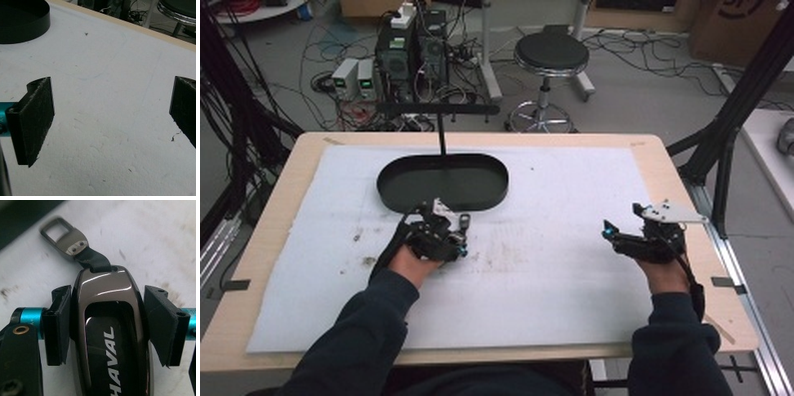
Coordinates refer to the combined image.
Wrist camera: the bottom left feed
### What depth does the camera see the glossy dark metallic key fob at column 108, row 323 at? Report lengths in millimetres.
92 millimetres

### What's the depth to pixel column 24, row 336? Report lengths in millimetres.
65 millimetres

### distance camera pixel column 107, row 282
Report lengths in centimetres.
9.7 centimetres

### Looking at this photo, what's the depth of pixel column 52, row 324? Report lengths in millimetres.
74 millimetres

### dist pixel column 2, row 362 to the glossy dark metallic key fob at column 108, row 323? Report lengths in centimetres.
5.3 centimetres

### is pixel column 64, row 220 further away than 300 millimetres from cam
No

